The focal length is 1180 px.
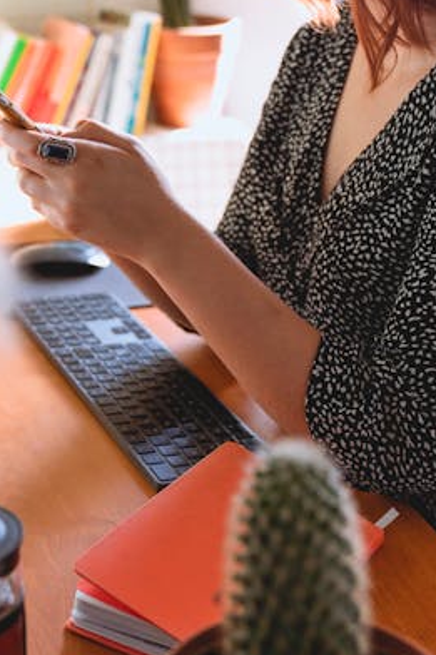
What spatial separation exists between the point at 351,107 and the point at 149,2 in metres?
1.69

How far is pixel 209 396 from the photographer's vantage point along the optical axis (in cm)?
124

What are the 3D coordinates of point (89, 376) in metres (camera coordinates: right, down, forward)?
(-0.14, 0.05, 1.27)

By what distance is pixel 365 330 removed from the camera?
1.26 m

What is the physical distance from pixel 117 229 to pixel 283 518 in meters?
0.73

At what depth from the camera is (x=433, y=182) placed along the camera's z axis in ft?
3.91

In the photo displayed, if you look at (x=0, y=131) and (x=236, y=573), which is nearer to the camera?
(x=236, y=573)

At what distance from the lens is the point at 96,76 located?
2671 millimetres

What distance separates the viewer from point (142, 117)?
2732mm

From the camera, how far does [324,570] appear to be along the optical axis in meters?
0.47

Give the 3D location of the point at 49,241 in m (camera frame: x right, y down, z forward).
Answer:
(-0.25, -0.13, 1.72)

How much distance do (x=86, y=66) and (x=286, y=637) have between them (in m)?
2.33

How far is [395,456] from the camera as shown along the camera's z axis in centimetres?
107

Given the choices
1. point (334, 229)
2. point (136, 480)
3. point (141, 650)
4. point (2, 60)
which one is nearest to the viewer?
point (141, 650)

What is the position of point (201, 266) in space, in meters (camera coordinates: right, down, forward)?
(-0.02, -0.06, 1.18)

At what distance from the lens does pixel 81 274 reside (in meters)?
1.59

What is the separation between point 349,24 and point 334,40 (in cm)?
3

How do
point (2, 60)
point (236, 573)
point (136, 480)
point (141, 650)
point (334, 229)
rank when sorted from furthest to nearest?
point (2, 60), point (334, 229), point (136, 480), point (141, 650), point (236, 573)

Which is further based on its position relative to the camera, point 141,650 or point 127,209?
point 127,209

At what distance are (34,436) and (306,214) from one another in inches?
18.5

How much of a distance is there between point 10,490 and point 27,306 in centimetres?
44

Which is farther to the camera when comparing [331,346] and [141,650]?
[331,346]

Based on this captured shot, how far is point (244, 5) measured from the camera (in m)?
2.78
